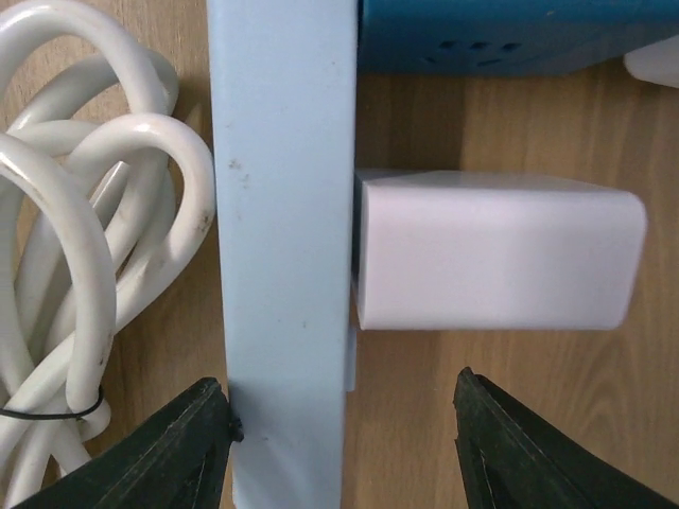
Operator: the camera and the spot at pixel 495,466 less than 100 millimeters apart? Write 1 for yes and 0 for no.
Robot: 1
Operator: Tell me if the spot at pixel 596,302 is nearer to the camera than 160 millimeters. Write 1 for yes and 0 for no.
Robot: 1
Operator: Can you tell if the spot at pixel 286,333 is more than 200 millimeters away from the camera? Write 1 for yes and 0 for no.
Robot: 0
Operator: Find the distance between the spot at pixel 188,308 and the camera.
Robot: 134 millimeters
Operator: Is the camera closer to the spot at pixel 49,240 than to the spot at pixel 80,481? Write 1 for yes and 0 for no.
Robot: 0
Operator: For this image, is the spot at pixel 377,109 less than 190 millimeters away from the camera? Write 1 for yes and 0 for no.
Robot: 1
